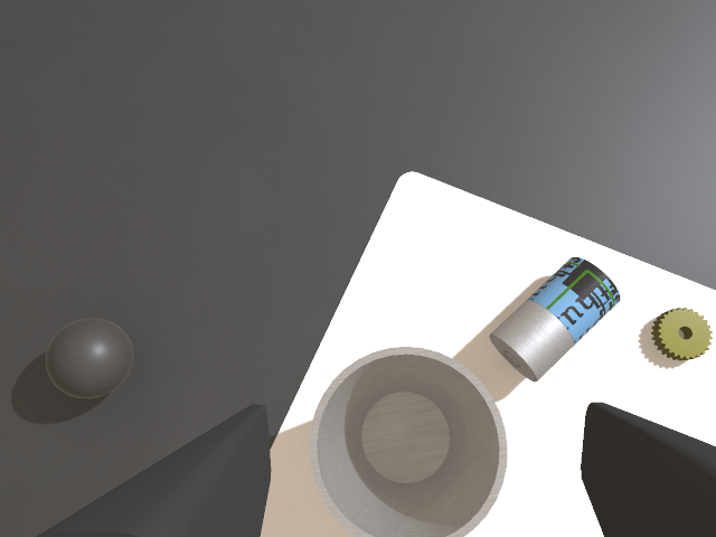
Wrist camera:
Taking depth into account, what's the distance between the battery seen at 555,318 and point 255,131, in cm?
Close to 20.9 centimeters.
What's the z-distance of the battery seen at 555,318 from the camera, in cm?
The camera is 28.6 centimeters from the battery seen at 555,318.
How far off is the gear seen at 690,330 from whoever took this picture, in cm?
I'd estimate 30.4 centimeters.
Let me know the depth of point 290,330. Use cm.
Maybe 32.9 centimeters.
